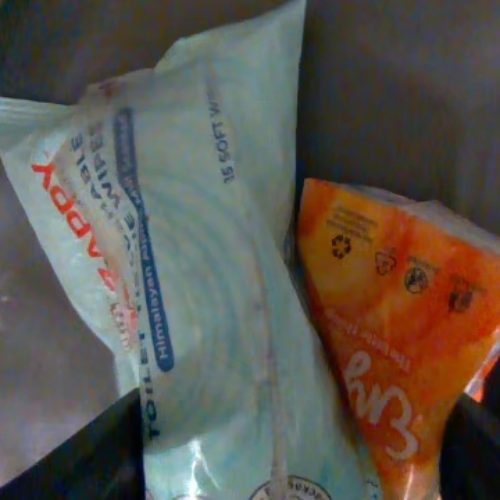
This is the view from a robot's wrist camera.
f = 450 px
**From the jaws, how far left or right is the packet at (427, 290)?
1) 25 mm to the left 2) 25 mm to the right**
2)

